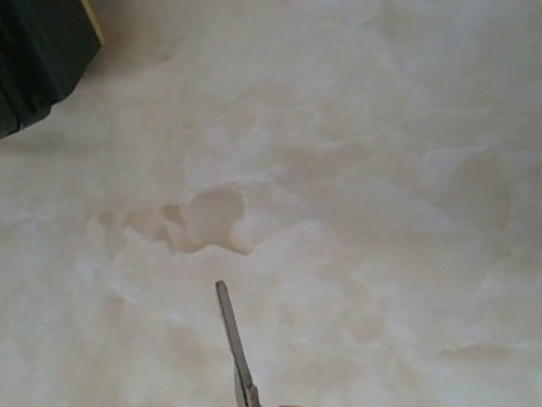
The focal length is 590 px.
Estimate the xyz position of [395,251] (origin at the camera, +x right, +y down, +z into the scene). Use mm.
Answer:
(42, 17, 201)

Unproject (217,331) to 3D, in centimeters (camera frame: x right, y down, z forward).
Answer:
(-2.1, 5.1, 22.8)

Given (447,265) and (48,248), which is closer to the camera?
(447,265)

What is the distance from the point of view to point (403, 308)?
19.7 centimetres

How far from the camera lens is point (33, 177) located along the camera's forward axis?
288 mm

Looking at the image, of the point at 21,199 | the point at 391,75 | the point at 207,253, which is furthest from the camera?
the point at 21,199

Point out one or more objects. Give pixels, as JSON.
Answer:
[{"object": "key", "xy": [235, 357]}]

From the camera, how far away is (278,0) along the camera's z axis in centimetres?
23.6

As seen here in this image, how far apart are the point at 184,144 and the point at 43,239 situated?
0.296 feet

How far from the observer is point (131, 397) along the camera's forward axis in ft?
0.80

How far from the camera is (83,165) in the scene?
10.74 inches

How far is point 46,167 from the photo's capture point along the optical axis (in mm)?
284

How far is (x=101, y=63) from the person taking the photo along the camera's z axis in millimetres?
277

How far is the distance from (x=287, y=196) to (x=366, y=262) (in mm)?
39

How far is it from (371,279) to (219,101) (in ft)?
0.32

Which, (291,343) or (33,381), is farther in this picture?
(33,381)

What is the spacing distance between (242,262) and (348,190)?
1.96 inches

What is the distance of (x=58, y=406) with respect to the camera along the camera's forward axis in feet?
0.85
